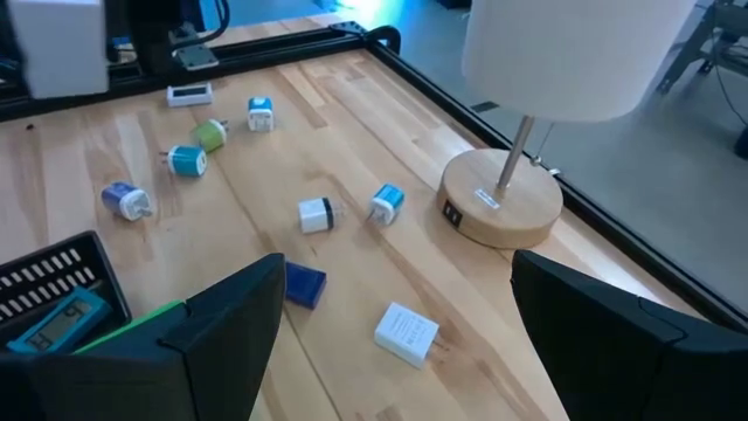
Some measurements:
The width across the white block located at (406, 331) works out to 4.6cm.
The white cylinder located at (562, 57) and the white block located at (406, 331) differ in depth, and the closer of them is the white cylinder.
